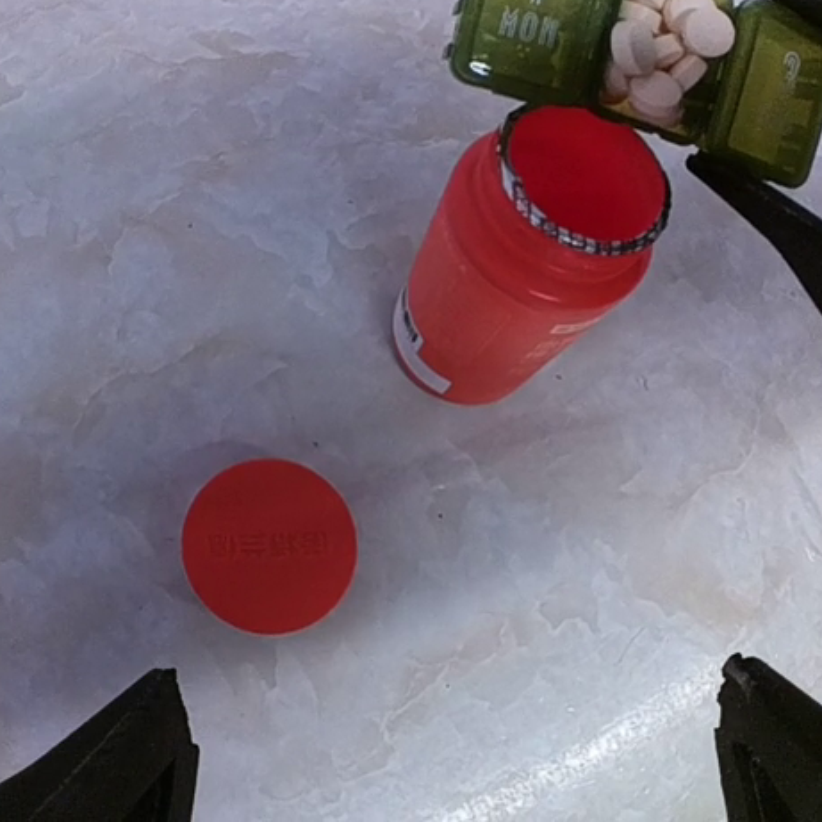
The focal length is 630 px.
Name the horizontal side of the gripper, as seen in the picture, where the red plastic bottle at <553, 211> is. right
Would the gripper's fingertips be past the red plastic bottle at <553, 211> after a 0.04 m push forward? no
